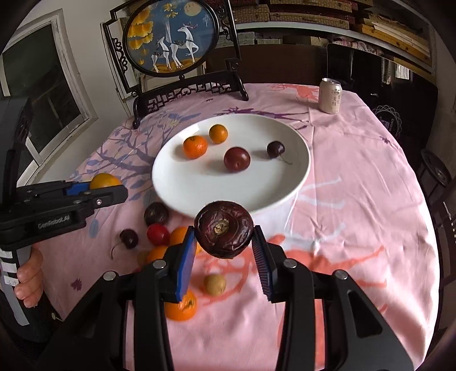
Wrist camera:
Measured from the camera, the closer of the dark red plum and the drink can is the dark red plum.
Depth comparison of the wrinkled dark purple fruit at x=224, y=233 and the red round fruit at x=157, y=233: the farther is the red round fruit.
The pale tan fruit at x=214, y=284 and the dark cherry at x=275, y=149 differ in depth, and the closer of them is the pale tan fruit.
